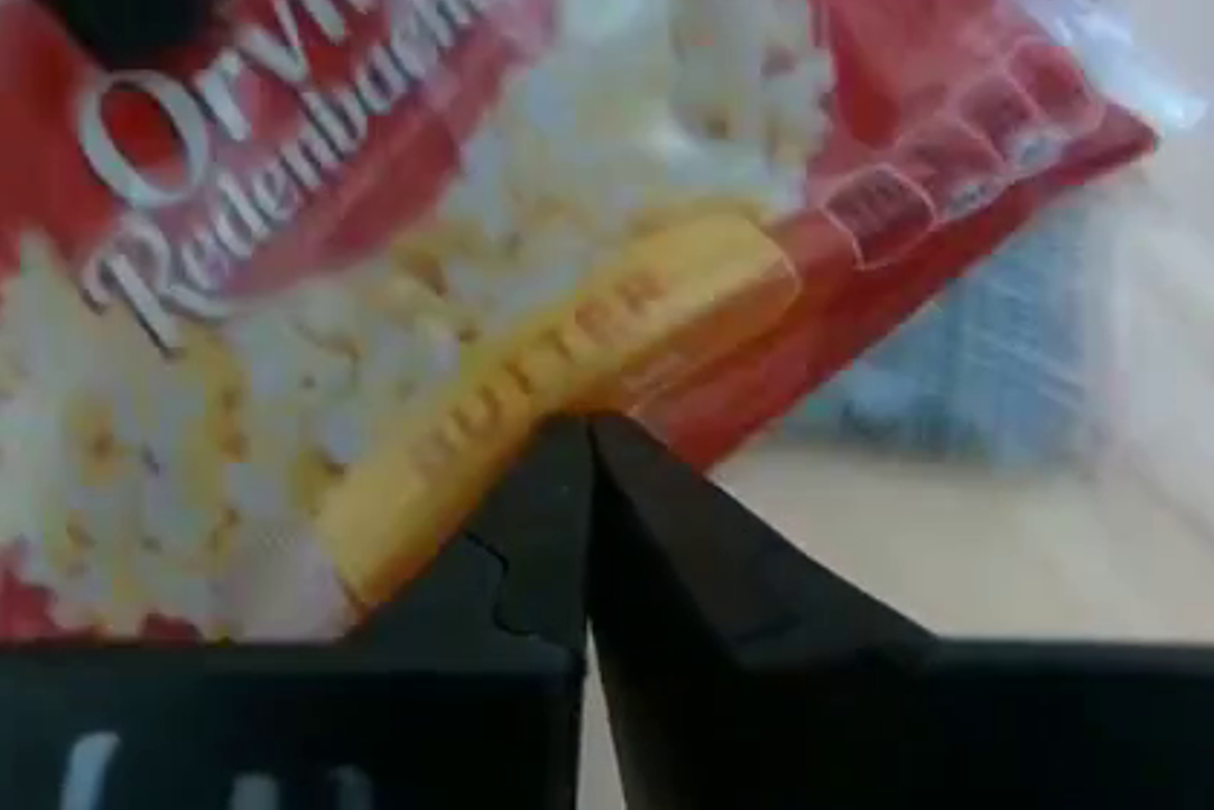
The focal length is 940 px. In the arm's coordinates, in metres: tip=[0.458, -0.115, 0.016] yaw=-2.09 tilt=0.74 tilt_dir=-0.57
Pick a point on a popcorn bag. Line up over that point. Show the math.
Popcorn bag: at (426, 261)
Spot straight below the gripper: (565, 482)
Offset right in the picture ≈ -0.018 m
Offset up in the picture ≈ 0.020 m
Picture right, in the arm's axes = (cos(yaw), sin(yaw)) = (cos(-2.09), sin(-2.09)) = (-0.496, -0.868)
Picture up, in the arm's axes = (-sin(yaw), cos(yaw)) = (0.868, -0.496)
Move = offset right · picture right + offset up · picture up = -0.018 · (-0.496, -0.868) + 0.020 · (0.868, -0.496) = (0.026, 0.006) m
Goal = tip + move = (0.458, -0.115) + (0.026, 0.006) = (0.484, -0.109) m
Distance to move = √(0.026² + 0.006²) = 0.027 m
Lined up before moving (within 0.02 m)? 0.027 ≥ 0.02, so no
